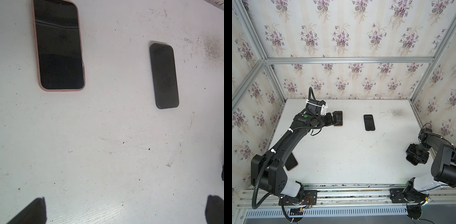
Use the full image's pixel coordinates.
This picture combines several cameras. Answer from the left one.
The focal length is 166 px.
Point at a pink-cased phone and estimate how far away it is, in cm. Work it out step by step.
Position in the image: (58, 42)
Endpoints: (36, 44), (80, 39)
Size in pixels = √((80 − 36)² + (44 − 39)²) = 44 px
Actual size ≈ 7.2 cm
Distance from the camera = focal length × actual size / size in pixels = 166 × 7.2 / 44 = 27.2 cm
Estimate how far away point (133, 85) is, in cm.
36.7
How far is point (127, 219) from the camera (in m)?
0.33
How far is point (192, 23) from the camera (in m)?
0.51
